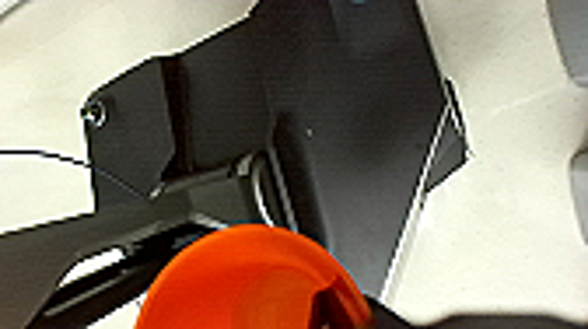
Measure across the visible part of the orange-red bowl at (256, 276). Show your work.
True size: about 8.2 cm
Edges: (159, 276), (348, 276)
Size in pixels = 348 - 159 = 189 px
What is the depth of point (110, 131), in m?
0.617
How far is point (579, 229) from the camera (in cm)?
58.8
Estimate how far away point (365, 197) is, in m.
0.409
